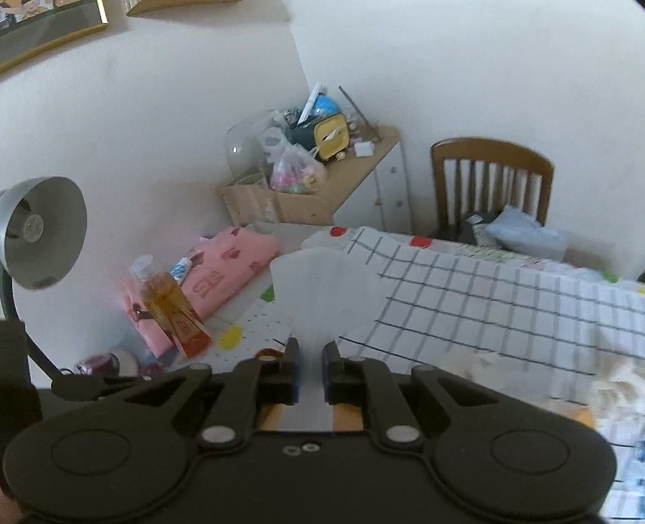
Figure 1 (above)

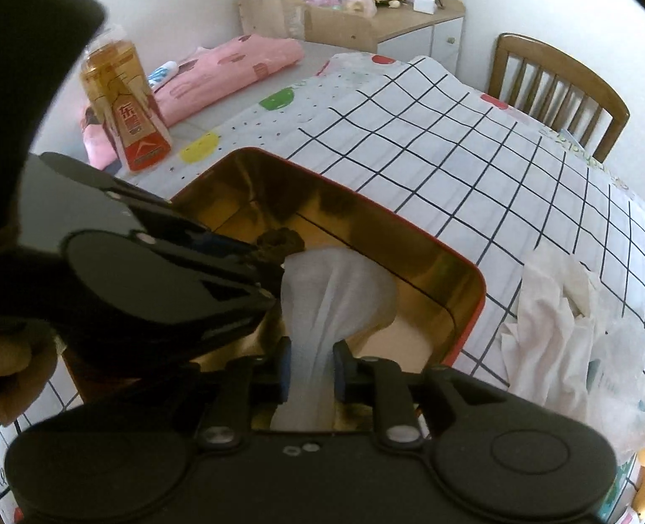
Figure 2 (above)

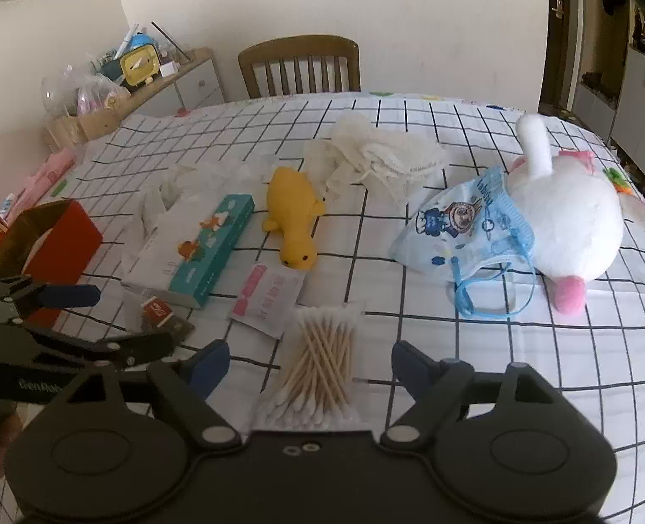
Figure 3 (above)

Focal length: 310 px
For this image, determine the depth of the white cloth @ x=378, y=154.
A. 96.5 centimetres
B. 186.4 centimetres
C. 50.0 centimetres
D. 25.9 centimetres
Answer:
D.
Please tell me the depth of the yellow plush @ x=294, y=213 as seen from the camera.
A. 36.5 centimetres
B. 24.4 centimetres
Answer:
B.
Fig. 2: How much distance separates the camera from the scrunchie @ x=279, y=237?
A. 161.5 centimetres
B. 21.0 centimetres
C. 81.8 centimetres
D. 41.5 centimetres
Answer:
B.
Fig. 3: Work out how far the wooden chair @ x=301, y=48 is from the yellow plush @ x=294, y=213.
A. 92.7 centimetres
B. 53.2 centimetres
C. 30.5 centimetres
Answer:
A.
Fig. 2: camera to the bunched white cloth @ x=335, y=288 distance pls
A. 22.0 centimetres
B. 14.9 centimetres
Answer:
B.
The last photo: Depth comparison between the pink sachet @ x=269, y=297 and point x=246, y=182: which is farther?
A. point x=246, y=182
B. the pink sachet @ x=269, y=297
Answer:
A.
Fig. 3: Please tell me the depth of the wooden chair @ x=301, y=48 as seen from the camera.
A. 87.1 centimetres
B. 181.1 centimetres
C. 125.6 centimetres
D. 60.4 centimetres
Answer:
A.
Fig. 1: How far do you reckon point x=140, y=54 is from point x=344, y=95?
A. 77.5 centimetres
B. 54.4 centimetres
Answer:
A.
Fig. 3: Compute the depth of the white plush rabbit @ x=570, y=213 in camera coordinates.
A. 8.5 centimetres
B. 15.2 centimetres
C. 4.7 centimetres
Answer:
B.
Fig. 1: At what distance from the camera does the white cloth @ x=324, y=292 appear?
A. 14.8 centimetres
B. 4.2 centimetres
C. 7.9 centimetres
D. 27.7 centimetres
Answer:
A.
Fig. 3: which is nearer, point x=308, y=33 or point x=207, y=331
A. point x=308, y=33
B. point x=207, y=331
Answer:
B.
